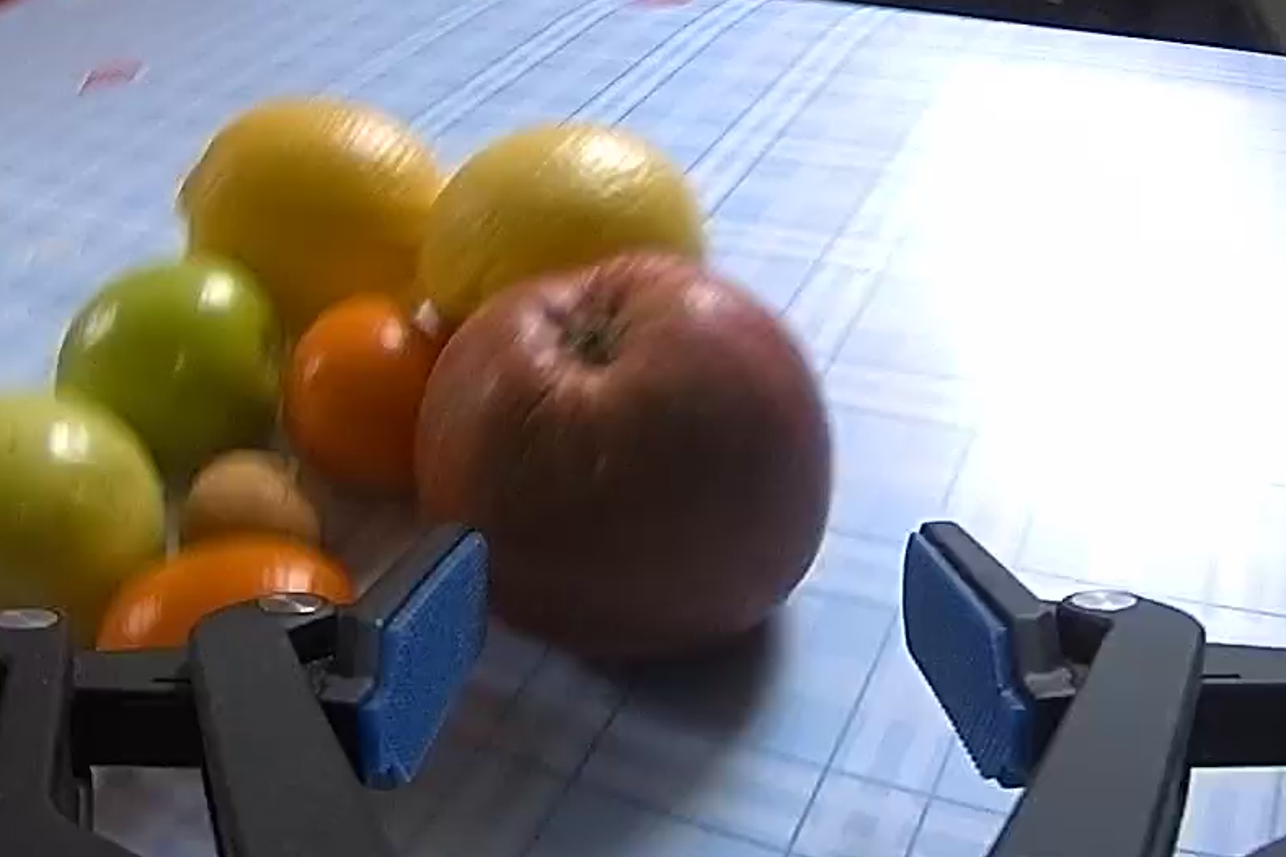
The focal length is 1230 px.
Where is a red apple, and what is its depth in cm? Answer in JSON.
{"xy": [629, 433], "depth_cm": 17.1}
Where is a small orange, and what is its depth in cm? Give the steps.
Position in the image: (348, 395)
Endpoints: (338, 483), (374, 295)
Size in the image = sqrt((374 - 338)^2 + (483 - 295)^2) = 191 px
Real size: about 3.7 cm
Distance = focal length * real size / size in the image = 1230 * 3.7 / 191 = 23.8 cm
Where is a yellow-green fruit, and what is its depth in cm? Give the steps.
Position in the image: (547, 196)
Endpoints: (425, 243), (683, 177)
Size in the image = sqrt((683 - 425)^2 + (243 - 177)^2) = 266 px
Real size: about 5.3 cm
Distance = focal length * real size / size in the image = 1230 * 5.3 / 266 = 24.5 cm
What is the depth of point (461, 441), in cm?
17.8
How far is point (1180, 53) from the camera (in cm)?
40.6
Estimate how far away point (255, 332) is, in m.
0.231
